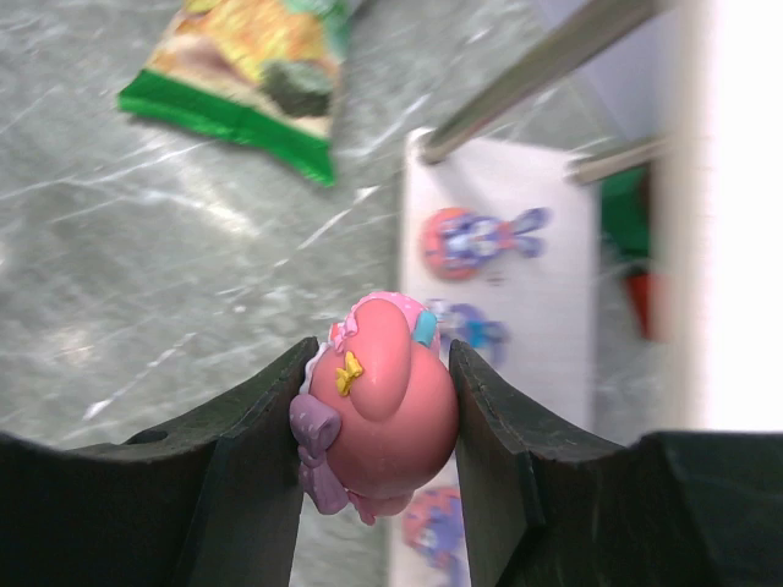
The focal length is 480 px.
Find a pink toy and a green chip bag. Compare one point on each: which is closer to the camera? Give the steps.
Pink toy: pixel (373, 409), depth: about 11.3 cm
Green chip bag: pixel (242, 72), depth: about 37.2 cm
Comparison: 11.3 < 37.2
Closer to the camera: pink toy
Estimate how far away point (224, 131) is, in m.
0.408
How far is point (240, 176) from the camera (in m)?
0.436
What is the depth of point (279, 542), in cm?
10.2
